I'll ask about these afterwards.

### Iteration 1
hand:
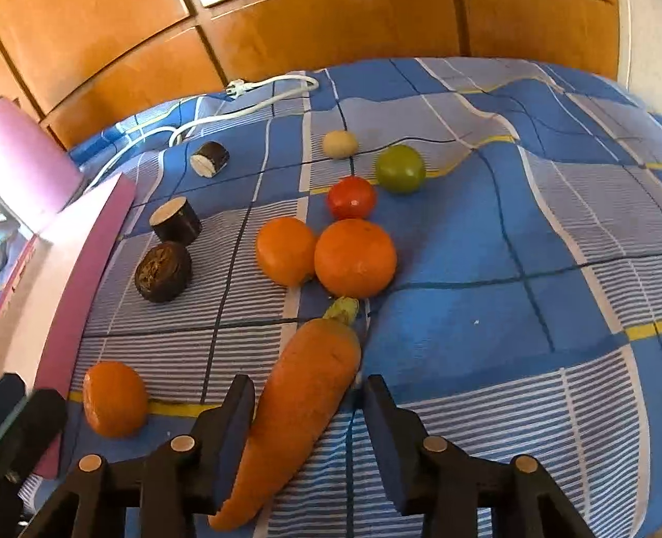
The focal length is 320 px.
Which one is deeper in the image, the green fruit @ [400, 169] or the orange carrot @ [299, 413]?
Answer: The green fruit.
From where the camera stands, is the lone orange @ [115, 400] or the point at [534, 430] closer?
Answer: The point at [534, 430].

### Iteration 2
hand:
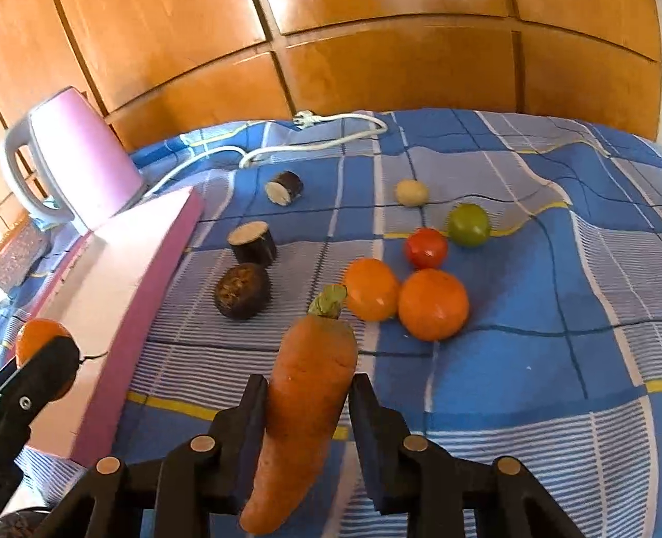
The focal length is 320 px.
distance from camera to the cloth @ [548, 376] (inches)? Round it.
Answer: 5 in.
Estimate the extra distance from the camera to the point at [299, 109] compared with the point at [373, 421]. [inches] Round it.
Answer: 16 in.
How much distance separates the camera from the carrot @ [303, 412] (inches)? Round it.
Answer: 4 in.

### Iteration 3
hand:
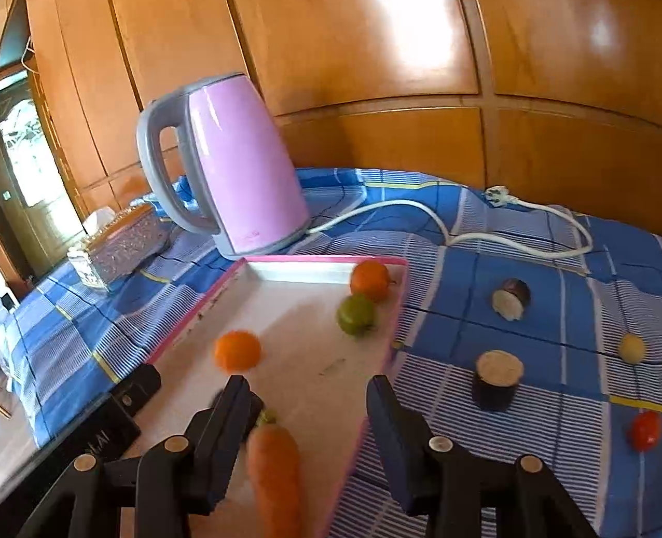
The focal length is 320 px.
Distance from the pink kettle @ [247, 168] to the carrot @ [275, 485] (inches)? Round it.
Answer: 13 in.
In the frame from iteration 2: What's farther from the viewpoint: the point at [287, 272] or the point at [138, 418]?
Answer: The point at [287, 272].

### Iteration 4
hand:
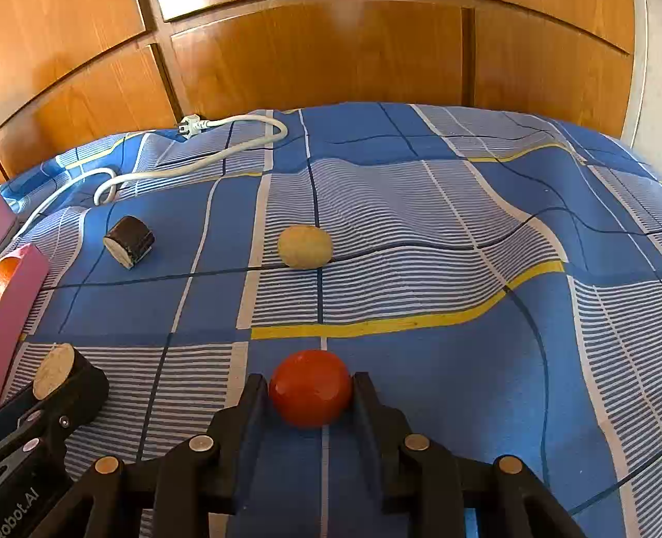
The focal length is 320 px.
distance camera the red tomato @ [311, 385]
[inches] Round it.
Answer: 4 in.

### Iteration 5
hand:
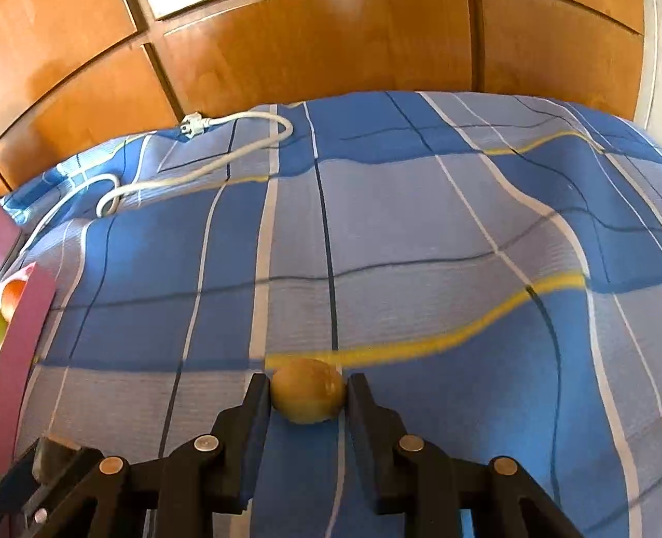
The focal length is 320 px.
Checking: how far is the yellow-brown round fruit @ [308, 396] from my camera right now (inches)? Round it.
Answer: 4 in.
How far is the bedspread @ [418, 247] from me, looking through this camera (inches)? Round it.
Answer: 7 in.

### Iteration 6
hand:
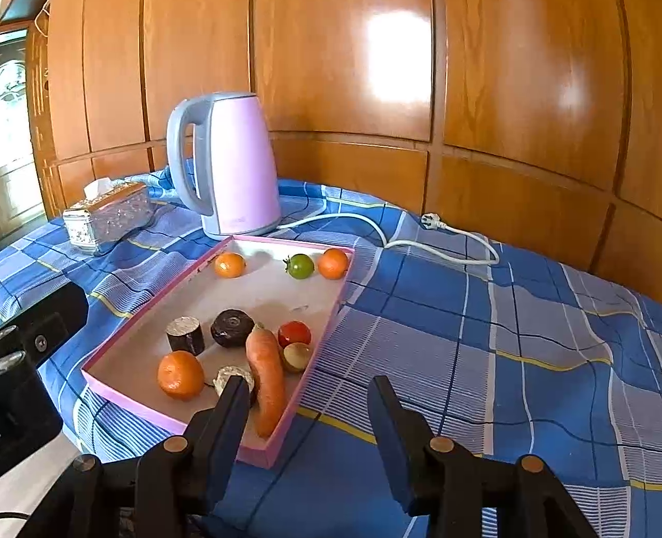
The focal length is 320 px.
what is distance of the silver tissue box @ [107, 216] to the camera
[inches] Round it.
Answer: 19 in.
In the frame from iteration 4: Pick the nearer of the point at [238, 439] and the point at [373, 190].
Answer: The point at [238, 439].
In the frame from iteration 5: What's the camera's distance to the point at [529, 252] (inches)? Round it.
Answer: 6 in.
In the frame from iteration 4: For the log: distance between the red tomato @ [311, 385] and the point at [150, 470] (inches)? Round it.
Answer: 2 in.
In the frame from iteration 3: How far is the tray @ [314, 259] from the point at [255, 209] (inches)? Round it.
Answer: 5 in.
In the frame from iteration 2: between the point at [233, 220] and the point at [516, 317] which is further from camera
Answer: The point at [233, 220].
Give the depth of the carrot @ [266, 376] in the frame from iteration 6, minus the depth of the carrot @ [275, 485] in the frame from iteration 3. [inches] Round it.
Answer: 4 in.
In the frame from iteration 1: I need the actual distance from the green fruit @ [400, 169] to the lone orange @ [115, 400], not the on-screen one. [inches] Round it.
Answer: 8 in.
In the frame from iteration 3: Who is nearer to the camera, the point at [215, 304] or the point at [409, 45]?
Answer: The point at [215, 304].
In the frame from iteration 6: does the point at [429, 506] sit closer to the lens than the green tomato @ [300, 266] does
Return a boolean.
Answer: True
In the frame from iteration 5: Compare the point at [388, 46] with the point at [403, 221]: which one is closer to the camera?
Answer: The point at [403, 221].
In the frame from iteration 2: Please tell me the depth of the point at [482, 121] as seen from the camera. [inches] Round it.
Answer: 15 in.
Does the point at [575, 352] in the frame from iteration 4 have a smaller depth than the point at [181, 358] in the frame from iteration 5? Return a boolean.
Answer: True
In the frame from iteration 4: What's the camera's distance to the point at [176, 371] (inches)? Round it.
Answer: 5 in.
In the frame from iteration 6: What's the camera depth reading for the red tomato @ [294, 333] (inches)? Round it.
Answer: 11 in.
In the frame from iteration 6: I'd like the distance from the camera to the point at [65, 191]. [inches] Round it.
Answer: 42 in.
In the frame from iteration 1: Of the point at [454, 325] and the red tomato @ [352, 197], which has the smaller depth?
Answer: The point at [454, 325].
